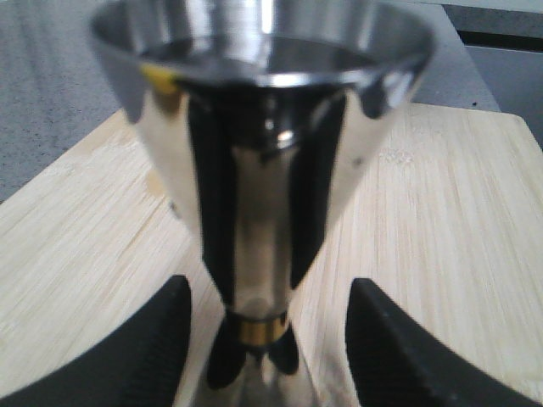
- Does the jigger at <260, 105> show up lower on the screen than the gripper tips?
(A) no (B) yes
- A
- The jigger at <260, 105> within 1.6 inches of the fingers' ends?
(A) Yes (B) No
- B
